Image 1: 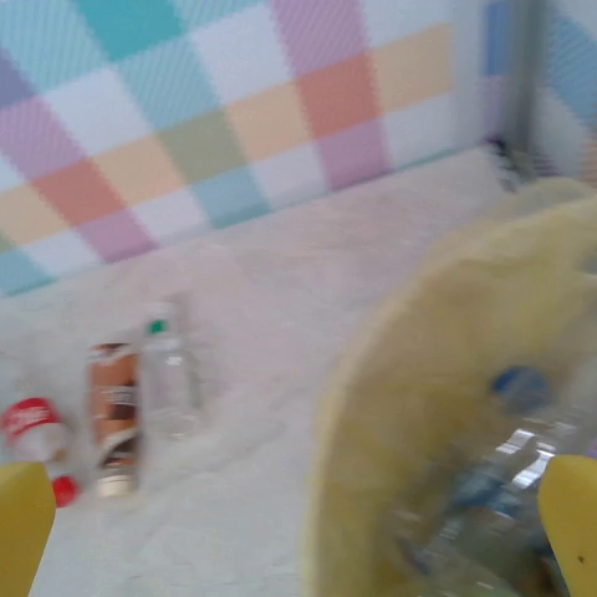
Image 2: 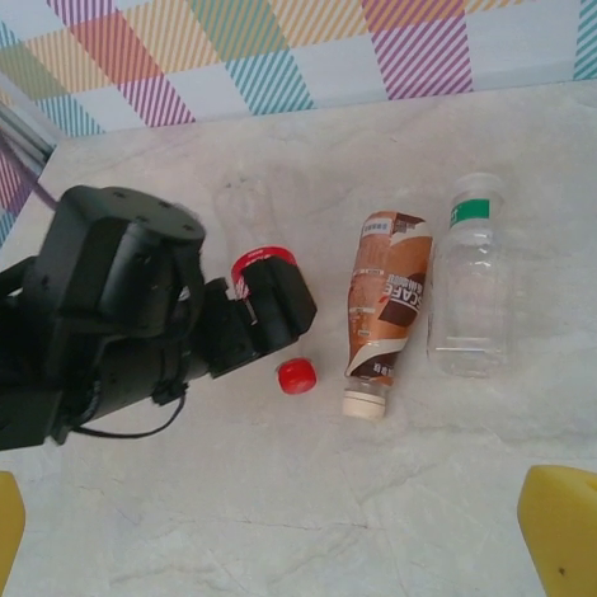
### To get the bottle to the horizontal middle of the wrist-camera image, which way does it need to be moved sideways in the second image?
left

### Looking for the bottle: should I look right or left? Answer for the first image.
left

